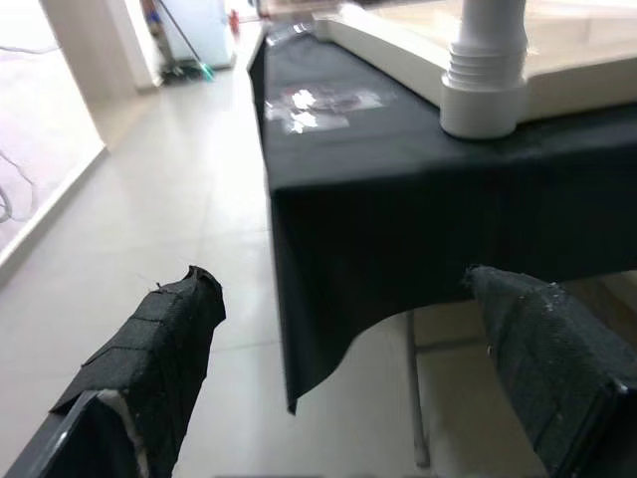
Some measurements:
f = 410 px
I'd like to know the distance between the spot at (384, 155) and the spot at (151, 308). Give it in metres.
0.249 metres.
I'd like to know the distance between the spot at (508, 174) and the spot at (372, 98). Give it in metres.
0.167 metres.
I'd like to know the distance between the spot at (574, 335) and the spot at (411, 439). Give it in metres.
0.861 metres.
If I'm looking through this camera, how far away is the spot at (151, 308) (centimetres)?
8.3 centimetres.
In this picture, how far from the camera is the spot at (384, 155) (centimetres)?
30.5 centimetres.
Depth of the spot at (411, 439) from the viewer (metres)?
0.821 metres.
